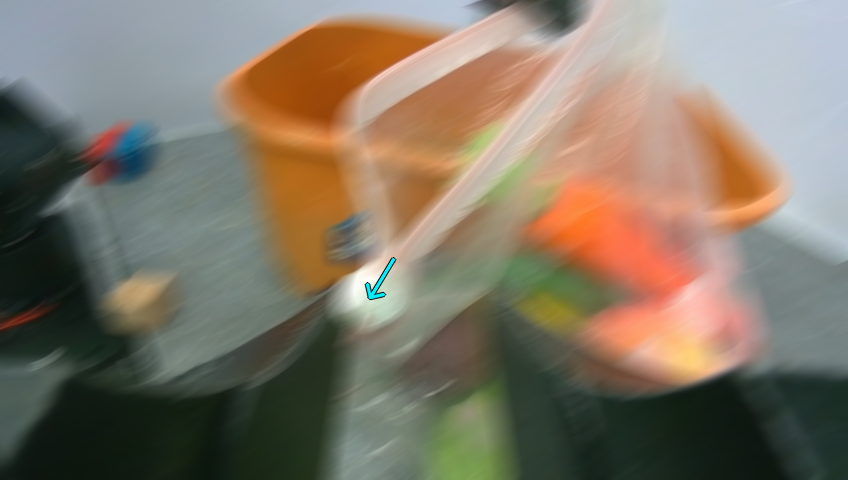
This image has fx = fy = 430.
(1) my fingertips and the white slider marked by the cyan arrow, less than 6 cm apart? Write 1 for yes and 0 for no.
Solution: 1
